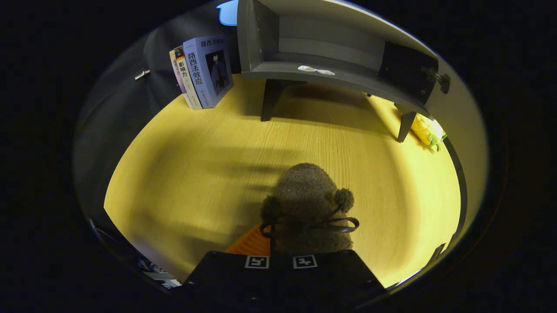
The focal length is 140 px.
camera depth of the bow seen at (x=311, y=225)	108mm.
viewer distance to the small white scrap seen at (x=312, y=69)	175mm.
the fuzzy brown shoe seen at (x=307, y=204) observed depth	125mm.
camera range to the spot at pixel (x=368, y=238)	162mm.
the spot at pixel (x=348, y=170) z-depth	226mm.
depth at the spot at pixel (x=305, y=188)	140mm.
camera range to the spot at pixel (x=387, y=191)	206mm.
